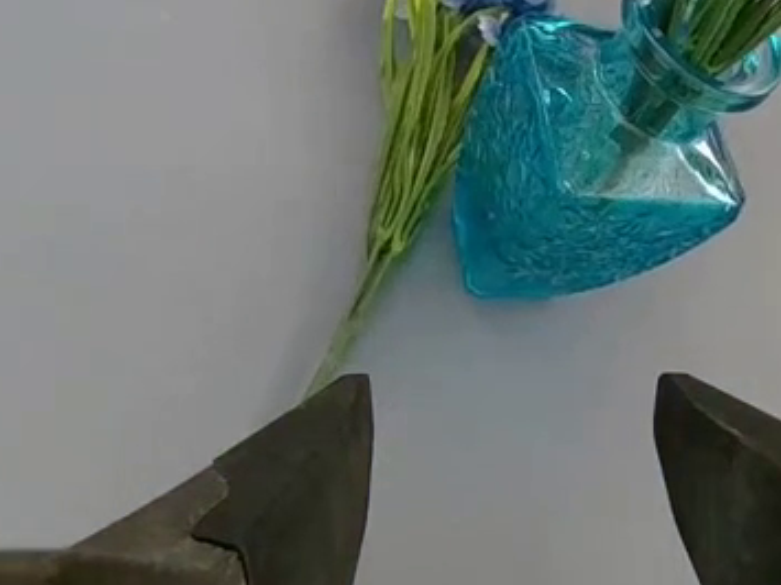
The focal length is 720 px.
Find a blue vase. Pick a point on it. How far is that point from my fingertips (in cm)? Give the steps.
Where the fingertips would meet: pixel (515, 411), depth ≈ 11.0 cm
Blue vase: pixel (597, 170), depth ≈ 19.6 cm
Ahead = object depth − fingertip depth = 19.6 − 11.0 = 8.6 cm
Right of the fingertips ≈ 3.0 cm
Down from the fingertips ≈ -5.1 cm
Straight-line distance = √(ahead² + right² + down²) = √(8.6² + 3.0² + (-5.1)²) = 10.4 cm
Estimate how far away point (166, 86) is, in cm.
26.3
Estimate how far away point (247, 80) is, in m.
0.276
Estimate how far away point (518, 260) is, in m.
0.230
